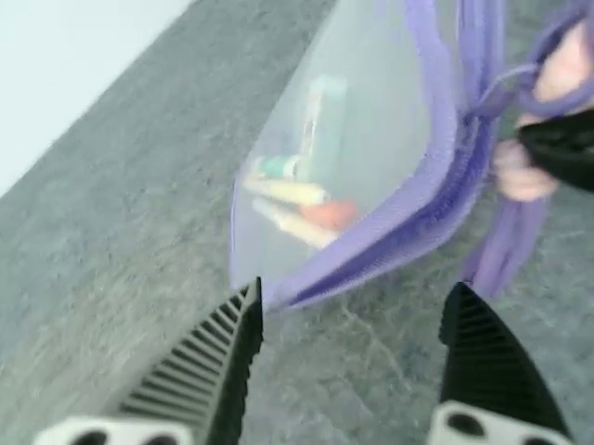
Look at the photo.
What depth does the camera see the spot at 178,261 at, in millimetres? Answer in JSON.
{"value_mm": 322}
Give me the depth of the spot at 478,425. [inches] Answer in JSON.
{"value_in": 2.9}
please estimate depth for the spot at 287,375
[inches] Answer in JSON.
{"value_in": 10.2}
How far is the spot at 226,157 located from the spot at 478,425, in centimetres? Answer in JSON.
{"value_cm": 30.4}
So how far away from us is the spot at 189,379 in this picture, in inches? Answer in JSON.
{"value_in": 3.5}
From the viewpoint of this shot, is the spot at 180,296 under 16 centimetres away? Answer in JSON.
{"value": false}
